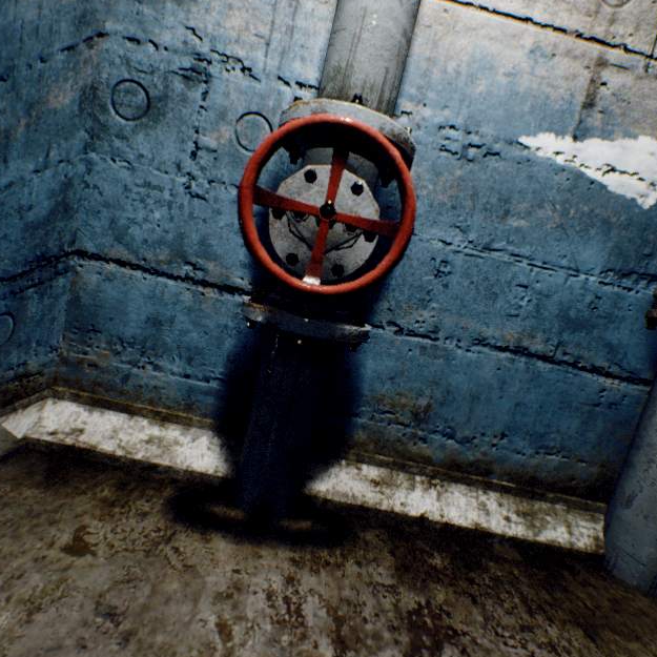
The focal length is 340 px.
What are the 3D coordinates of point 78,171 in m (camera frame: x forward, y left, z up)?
(1.03, 0.77, 0.48)

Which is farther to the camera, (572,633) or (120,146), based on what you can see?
(120,146)

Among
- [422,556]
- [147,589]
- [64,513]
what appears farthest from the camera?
[422,556]

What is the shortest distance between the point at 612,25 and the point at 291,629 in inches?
71.6

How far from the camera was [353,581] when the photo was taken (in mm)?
846

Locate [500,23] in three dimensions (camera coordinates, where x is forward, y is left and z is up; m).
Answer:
(1.00, -0.51, 0.91)

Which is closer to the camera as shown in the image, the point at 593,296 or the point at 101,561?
the point at 101,561

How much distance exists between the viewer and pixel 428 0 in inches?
39.0

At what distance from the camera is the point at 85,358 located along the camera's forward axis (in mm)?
1111

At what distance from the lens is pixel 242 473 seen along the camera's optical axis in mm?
1010

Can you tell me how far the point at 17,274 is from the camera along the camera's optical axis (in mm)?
1070

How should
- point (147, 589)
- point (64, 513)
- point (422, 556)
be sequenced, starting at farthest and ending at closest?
point (422, 556)
point (64, 513)
point (147, 589)

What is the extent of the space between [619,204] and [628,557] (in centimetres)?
114

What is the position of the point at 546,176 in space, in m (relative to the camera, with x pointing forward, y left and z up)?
(1.06, -0.69, 0.48)

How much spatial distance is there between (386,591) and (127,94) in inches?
61.4

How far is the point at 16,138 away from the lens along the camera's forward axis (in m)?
1.02

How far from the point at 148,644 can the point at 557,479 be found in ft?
4.24

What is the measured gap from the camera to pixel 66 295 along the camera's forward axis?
1.08 metres

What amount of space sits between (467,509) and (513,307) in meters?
0.70

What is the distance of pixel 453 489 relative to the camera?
1168 millimetres

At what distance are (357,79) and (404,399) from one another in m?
0.94

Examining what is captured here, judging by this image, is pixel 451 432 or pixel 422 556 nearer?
pixel 422 556

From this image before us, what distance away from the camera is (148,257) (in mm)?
1071
